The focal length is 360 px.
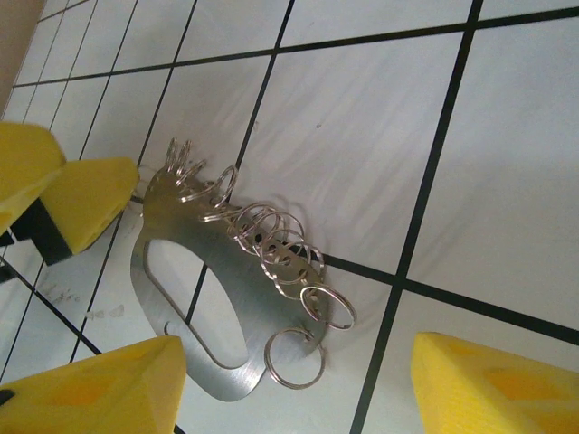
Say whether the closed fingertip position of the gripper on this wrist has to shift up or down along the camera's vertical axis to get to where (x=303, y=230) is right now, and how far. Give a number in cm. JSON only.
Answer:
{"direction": "up", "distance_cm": 3.0}

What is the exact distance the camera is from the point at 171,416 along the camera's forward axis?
0.285 feet

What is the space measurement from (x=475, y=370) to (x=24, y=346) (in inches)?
13.34

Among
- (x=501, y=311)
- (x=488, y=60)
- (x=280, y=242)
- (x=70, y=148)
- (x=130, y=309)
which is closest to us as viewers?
(x=501, y=311)

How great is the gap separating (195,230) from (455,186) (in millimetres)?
132

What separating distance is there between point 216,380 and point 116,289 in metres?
0.107

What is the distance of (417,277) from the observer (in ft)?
0.404

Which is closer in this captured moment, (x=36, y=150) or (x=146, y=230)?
(x=36, y=150)

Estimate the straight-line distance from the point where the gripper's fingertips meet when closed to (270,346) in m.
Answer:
0.060

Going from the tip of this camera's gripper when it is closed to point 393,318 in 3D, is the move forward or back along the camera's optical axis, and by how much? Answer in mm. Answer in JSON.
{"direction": "forward", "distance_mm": 31}

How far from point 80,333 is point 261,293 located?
0.161 metres

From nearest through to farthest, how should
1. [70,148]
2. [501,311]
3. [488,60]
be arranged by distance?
[501,311]
[488,60]
[70,148]

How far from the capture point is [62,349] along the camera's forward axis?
0.820ft

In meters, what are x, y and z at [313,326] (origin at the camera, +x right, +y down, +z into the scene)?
(0.010, 0.042, 0.140)

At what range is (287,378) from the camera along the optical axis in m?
0.142

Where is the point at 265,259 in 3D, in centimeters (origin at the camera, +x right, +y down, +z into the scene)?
(-1.1, 1.7, 16.2)

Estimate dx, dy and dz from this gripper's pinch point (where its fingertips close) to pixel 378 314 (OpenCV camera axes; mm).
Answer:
(30, -1, 35)

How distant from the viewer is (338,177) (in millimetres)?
152

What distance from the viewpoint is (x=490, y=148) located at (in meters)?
0.120

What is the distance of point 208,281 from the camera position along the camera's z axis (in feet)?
0.597

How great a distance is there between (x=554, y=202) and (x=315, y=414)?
0.350 ft

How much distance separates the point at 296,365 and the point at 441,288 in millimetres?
63

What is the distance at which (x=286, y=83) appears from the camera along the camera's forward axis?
184 millimetres

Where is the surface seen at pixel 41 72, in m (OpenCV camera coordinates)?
(-0.310, -0.185, 0.442)

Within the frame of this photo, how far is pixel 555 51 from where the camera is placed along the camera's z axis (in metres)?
0.115

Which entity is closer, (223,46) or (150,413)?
(150,413)

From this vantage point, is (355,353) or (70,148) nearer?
(355,353)
